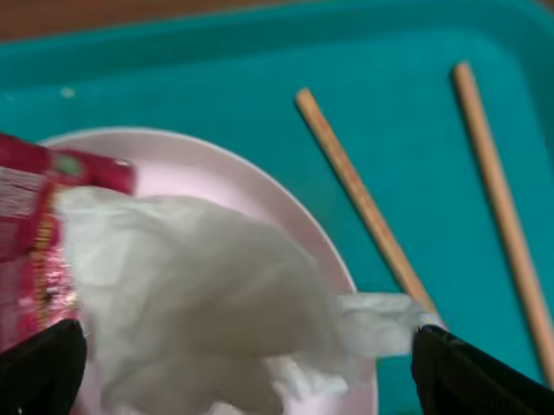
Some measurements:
Q: Where is the teal tray @ (200, 76) vertically relative to where my hand is pointing, in the wrist camera image?
A: up by 0.050 m
Q: Where along the depth axis is the teal tray @ (200, 76), counting from the camera?
A: 0.177 m
Q: The teal tray @ (200, 76): left or right of the hand?
A: left
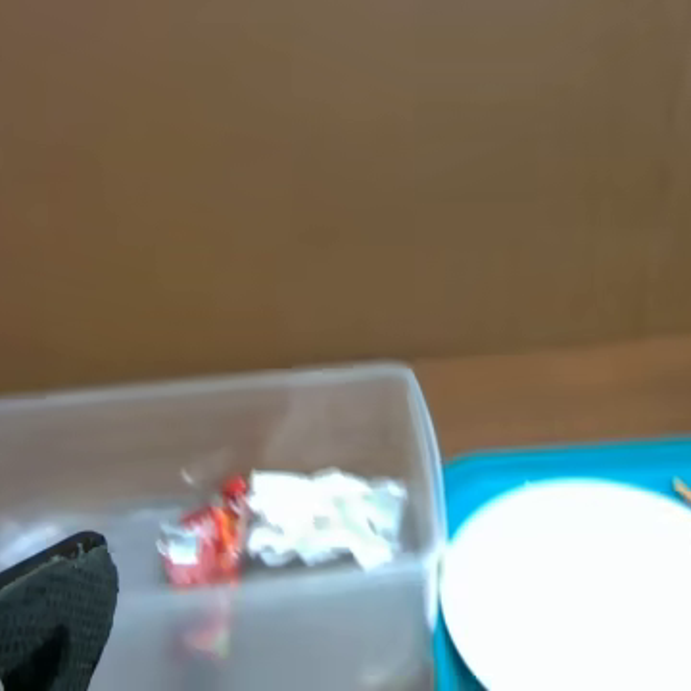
Q: Where along the depth axis is the round white plate @ (578, 559), counting from the camera?
A: 0.400 m
Q: The round white plate @ (578, 559): left or right of the hand?
A: right
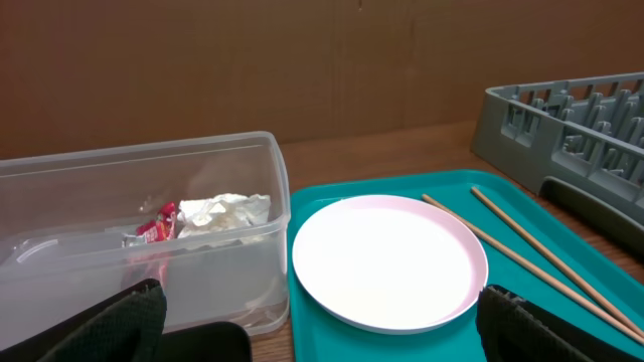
Q: Where along the depth axis is the round white plate @ (389, 260), counting from the camera?
A: 0.335 m
Q: The round white plate @ (389, 260): left or right of the hand?
A: right
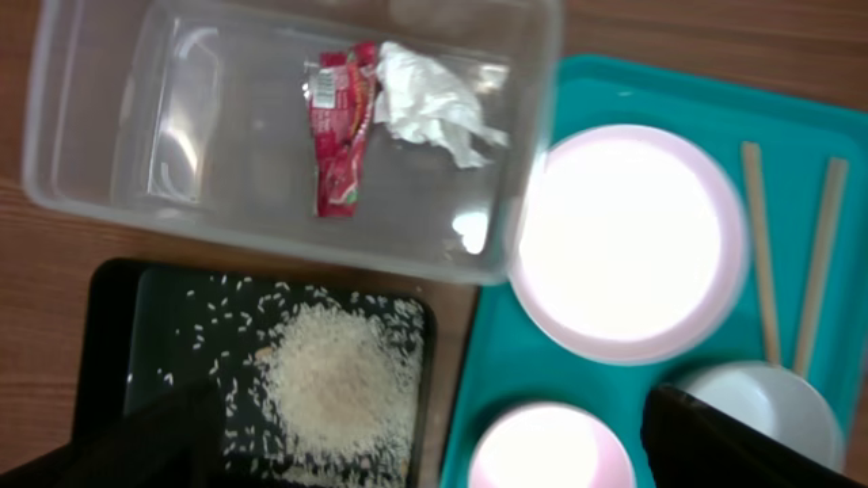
Q: Where along the depth axis is the white bowl @ (628, 273), counting from the camera?
A: 0.361 m
Q: The teal tray @ (613, 92): left or right of the hand?
A: right
